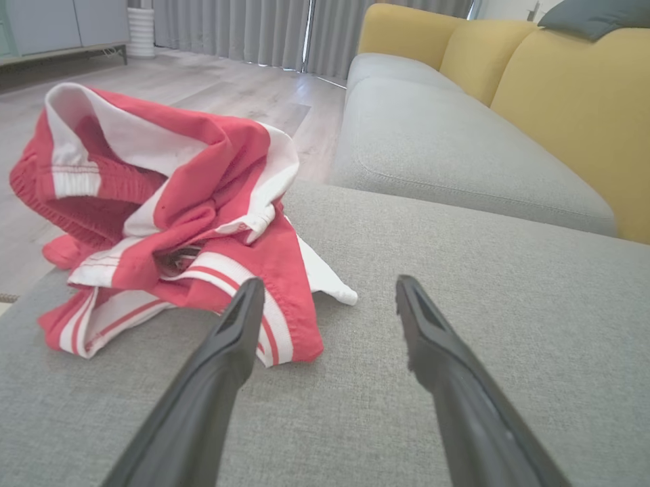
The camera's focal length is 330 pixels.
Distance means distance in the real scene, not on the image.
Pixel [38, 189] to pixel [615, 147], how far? The distance separating pixel [38, 189] and pixel [615, 147] is roughly 99.5 cm.
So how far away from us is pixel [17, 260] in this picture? Relative to the camera, pixel [17, 260] sits at a depth of 75.3 cm.
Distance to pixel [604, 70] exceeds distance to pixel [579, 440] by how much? Pixel [604, 70] is more remote from the camera than pixel [579, 440] by 63.1 cm.
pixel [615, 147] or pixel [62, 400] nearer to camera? In this photo, of pixel [615, 147] and pixel [62, 400], the one closer to the camera is pixel [62, 400].
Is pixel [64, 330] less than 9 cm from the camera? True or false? false
